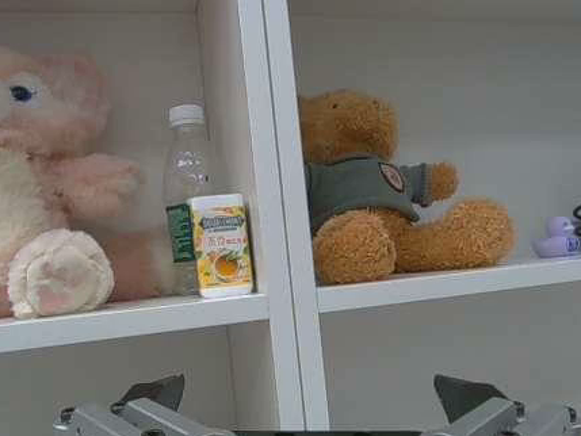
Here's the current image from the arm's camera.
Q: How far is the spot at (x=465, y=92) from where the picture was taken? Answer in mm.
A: 716 mm.
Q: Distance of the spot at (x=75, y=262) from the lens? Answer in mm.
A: 372 mm.
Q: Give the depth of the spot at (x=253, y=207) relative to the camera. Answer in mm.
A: 402 mm.
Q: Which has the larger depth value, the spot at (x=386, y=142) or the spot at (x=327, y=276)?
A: The spot at (x=386, y=142).
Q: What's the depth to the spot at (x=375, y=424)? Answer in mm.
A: 646 mm.
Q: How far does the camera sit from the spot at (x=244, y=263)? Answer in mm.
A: 412 mm.
